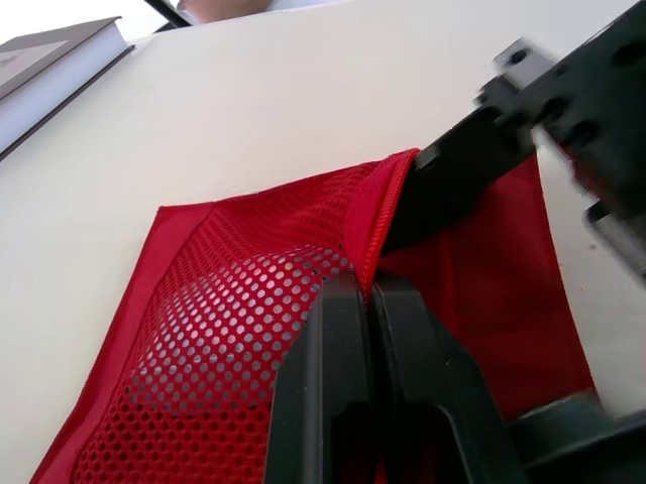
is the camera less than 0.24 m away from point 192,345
yes

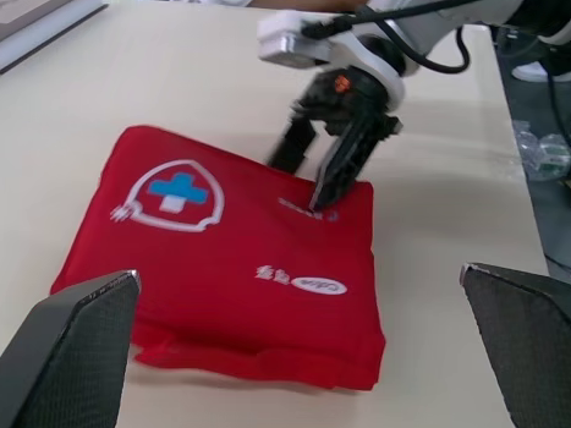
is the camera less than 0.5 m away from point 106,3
no

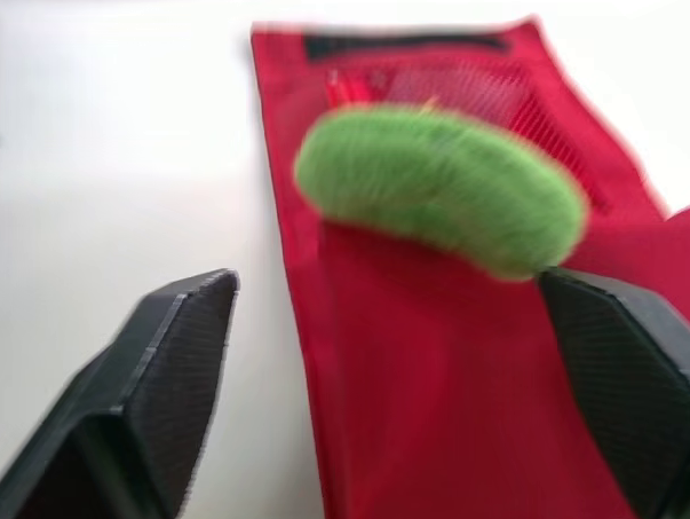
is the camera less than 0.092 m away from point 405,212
no

